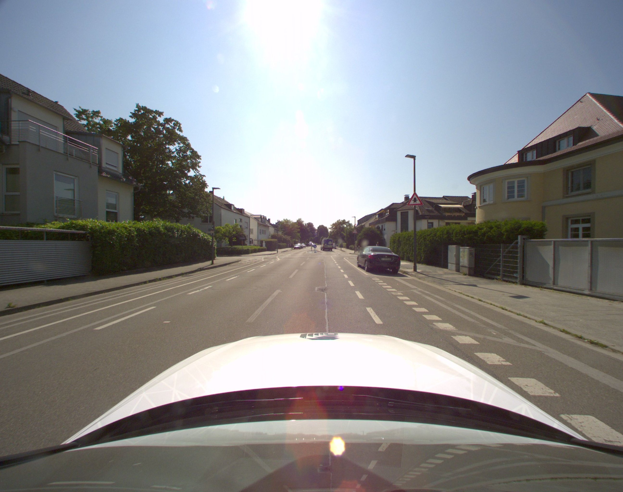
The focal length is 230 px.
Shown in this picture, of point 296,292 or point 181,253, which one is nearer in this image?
point 296,292

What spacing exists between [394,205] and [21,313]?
4698cm

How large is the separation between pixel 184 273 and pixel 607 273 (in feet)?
55.1

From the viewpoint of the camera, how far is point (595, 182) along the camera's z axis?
45.4 ft

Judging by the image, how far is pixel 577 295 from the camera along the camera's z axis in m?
6.94

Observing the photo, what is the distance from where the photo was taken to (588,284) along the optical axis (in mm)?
6812

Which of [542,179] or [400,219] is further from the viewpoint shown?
[400,219]

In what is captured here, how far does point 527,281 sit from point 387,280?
5203 mm

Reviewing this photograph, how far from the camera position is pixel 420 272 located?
1182 centimetres

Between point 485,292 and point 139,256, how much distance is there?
16201mm

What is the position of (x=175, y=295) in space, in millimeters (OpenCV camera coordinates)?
(-4161, 1494, 6889)

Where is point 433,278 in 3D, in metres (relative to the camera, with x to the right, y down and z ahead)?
(5.39, 1.51, 10.64)

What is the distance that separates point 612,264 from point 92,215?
23.0 meters

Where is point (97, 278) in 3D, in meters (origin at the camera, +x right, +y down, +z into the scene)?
(-9.41, 1.44, 10.05)

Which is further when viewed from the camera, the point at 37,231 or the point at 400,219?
the point at 400,219

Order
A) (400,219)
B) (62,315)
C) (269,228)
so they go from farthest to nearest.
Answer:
(269,228), (400,219), (62,315)

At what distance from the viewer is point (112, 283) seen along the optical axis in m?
9.19

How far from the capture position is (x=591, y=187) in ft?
45.9

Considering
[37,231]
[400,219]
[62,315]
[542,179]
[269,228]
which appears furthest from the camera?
[269,228]

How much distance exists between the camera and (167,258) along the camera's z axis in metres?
15.4

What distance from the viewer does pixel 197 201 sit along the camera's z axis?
25.2 metres

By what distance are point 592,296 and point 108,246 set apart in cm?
1824

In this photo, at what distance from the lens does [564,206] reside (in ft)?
50.5
